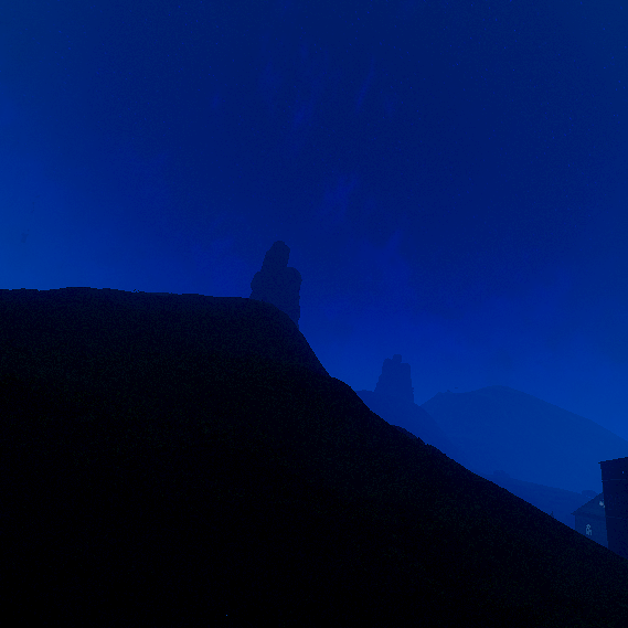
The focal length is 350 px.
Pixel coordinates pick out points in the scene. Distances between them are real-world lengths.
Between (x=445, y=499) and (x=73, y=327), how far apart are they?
29.3m

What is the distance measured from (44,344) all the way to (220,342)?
14221 millimetres

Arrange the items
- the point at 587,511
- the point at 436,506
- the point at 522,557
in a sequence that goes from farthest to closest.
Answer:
the point at 587,511 → the point at 436,506 → the point at 522,557

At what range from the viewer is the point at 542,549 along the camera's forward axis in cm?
2099

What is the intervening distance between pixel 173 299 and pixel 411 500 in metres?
34.4

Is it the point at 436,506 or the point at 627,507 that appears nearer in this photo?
the point at 436,506

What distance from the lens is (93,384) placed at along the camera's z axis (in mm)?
18701

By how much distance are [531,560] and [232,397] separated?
18.6 metres

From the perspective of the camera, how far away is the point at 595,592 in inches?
694

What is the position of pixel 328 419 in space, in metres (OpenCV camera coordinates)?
(1.02, 7.70, 25.54)

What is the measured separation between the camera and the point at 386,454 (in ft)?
85.1

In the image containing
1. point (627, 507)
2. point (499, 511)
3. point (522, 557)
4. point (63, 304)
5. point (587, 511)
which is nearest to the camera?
point (522, 557)

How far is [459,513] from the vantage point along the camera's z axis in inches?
843

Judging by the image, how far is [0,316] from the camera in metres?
23.9

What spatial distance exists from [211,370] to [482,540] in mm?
18654

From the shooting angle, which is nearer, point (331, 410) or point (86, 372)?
point (86, 372)

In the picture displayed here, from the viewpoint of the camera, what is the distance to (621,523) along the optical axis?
1556 inches

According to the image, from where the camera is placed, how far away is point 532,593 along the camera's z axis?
15.9 m

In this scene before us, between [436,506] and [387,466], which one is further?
[387,466]

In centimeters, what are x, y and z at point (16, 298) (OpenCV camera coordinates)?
(-2663, -135, 3093)

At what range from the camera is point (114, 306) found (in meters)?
35.4

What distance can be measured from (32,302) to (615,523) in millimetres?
65382

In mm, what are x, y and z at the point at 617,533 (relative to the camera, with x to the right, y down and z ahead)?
(34099, 24746, 40334)
